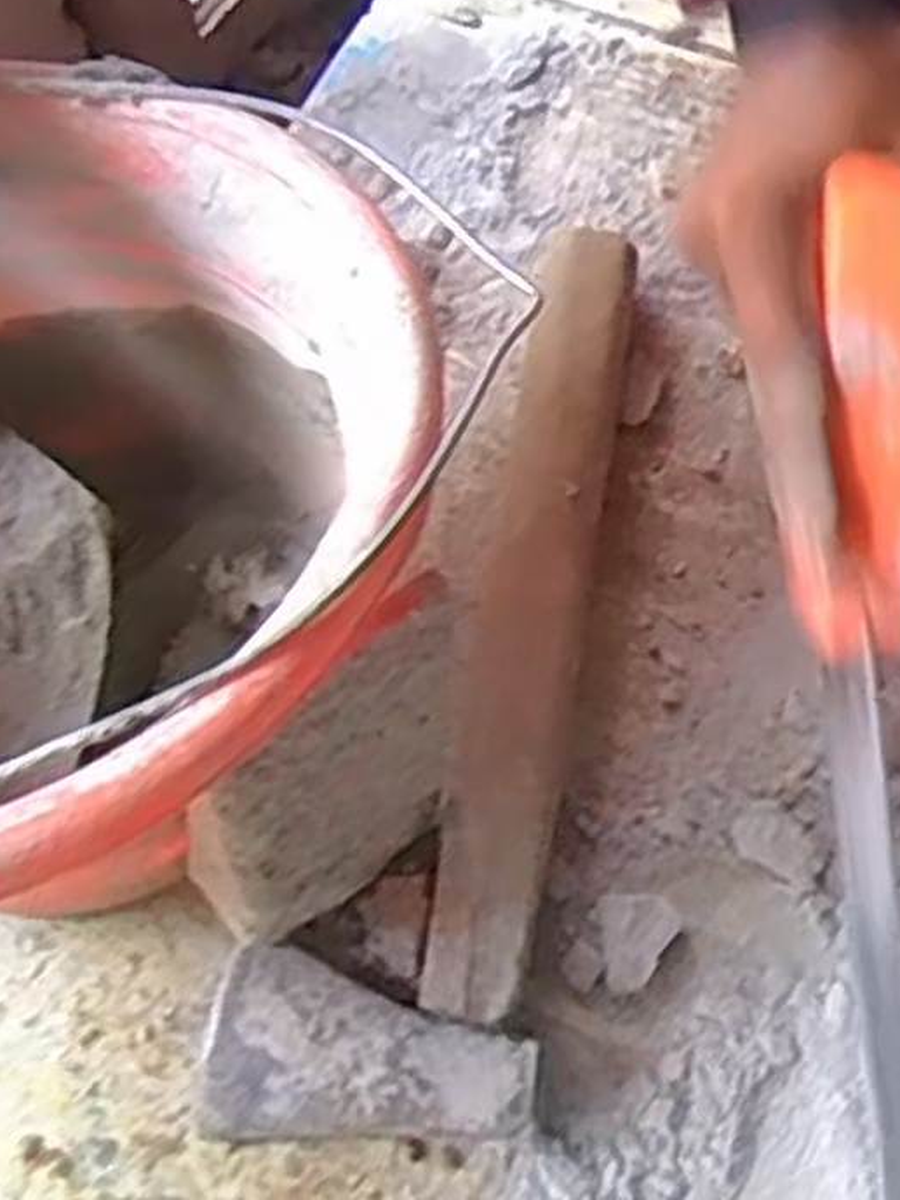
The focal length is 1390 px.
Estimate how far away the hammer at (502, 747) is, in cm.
45.0
